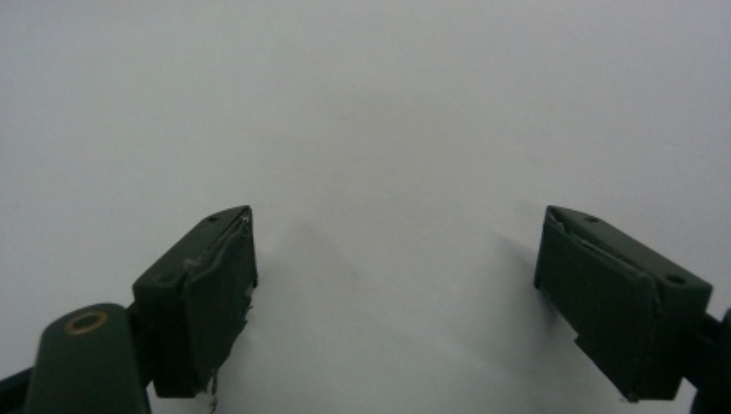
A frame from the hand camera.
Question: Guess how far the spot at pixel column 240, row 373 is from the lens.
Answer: about 0.094 m

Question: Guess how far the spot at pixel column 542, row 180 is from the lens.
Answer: about 0.121 m

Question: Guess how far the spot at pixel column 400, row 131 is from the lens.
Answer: about 0.130 m

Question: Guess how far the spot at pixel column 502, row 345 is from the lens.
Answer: about 0.098 m

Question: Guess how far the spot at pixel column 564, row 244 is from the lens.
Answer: about 0.080 m

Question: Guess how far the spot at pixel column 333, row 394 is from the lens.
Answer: about 0.092 m

